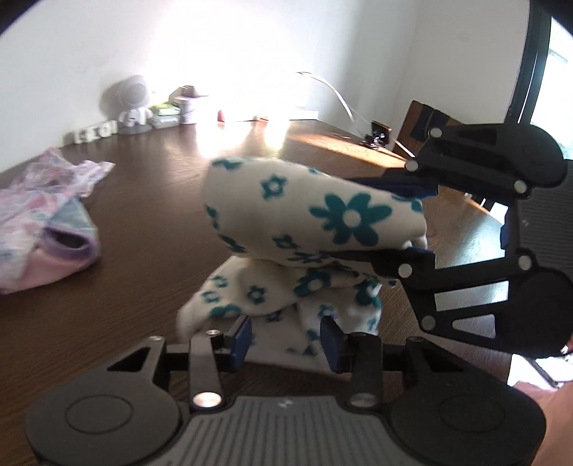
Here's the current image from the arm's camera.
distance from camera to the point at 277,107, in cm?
65.4cm.
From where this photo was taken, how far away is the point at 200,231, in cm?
25.3cm.
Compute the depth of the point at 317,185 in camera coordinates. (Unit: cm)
11.7cm.
